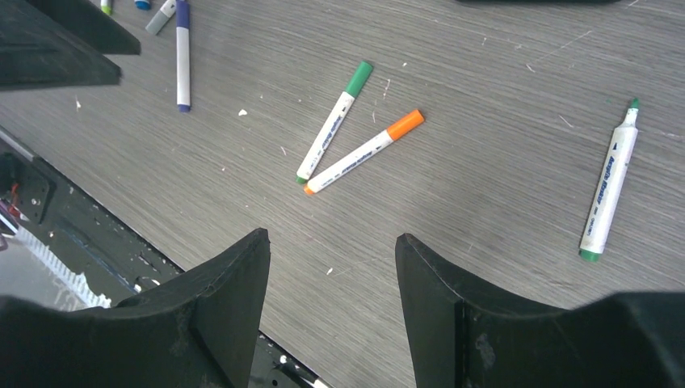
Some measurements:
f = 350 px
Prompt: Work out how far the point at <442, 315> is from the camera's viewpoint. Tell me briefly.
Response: The point at <442, 315> sits about 3.3 inches away.

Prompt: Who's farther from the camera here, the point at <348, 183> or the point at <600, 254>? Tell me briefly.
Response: The point at <348, 183> is further.

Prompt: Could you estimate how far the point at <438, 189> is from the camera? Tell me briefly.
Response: About 11.3 inches from the camera.

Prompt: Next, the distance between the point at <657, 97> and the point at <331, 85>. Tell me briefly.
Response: About 9.4 inches, straight-line.

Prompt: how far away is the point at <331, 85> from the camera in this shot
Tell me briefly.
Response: Its depth is about 12.7 inches.

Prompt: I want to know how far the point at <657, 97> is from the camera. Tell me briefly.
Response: Estimated at 9.0 inches.

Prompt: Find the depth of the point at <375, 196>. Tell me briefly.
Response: 12.1 inches from the camera.

